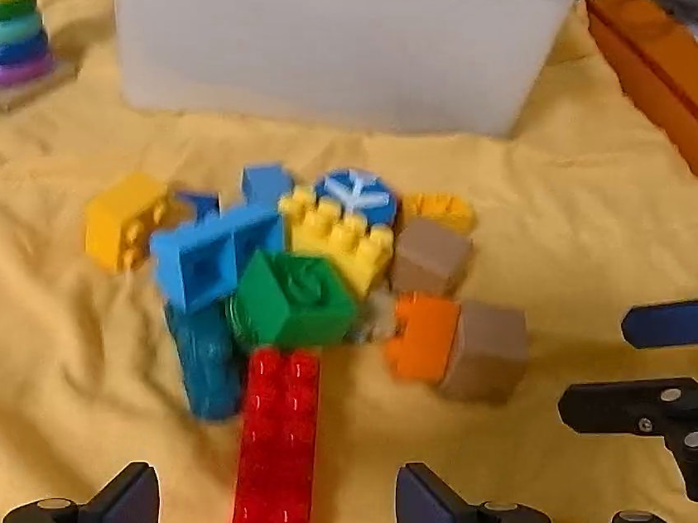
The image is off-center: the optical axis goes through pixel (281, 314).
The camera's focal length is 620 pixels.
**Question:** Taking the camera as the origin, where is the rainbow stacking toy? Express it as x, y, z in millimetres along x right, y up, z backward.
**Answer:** -157, 165, -323

